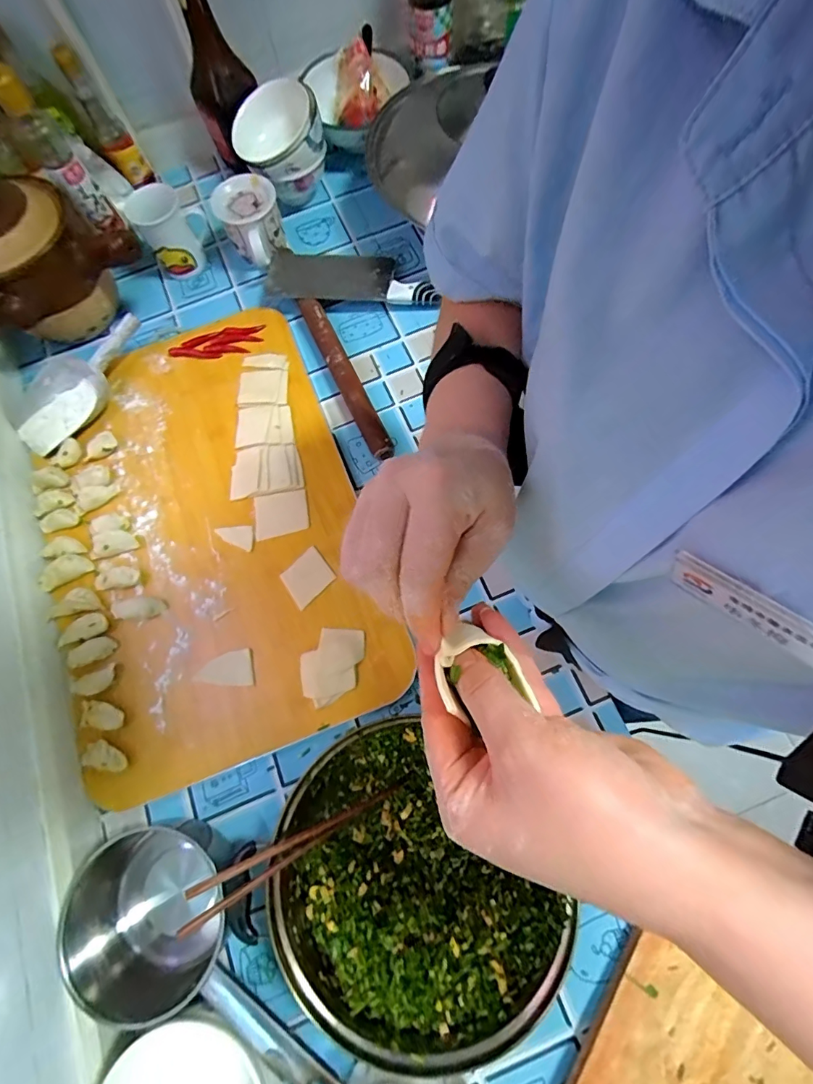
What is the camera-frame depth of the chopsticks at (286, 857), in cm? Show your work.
Edges: (176, 935), (395, 784)
Real span across the view ≈ 24.7 cm
Span in the image = √((395 - 176)² + (935 - 784)²) = 266 px
Focal length ≈ 470 px
Distance from the camera = focal length × real span / span in the image = 470 × 24.7 / 266 = 43.6 cm
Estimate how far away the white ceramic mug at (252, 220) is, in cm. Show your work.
Edges: (218, 185), (269, 263)
Real span across the view ≈ 13.8 cm
Span in the image = √((269 - 218)² + (263 - 185)²) = 93 px
Distance from the camera = focal length × real span / span in the image = 470 × 13.8 / 93 = 69.7 cm
